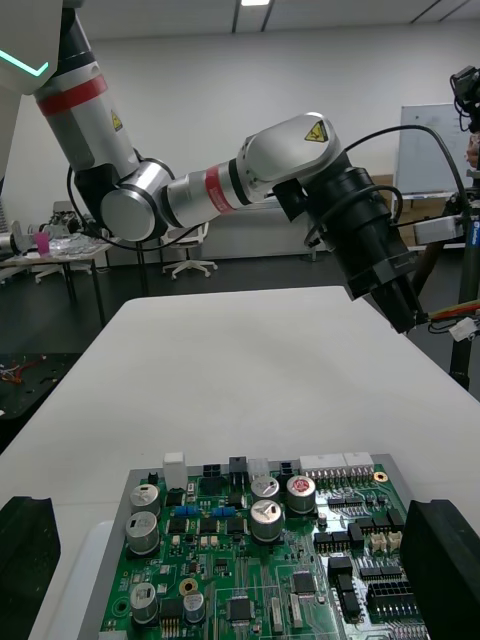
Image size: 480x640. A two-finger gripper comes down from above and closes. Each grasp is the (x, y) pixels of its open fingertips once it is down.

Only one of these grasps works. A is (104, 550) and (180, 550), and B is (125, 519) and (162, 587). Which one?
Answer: A

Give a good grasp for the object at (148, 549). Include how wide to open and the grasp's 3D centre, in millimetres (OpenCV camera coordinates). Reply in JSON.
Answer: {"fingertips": [[104, 534], [187, 546]], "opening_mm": 51, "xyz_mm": [-52, 126, 225]}

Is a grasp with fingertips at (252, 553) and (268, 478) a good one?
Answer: Yes

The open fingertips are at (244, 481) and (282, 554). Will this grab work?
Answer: Yes

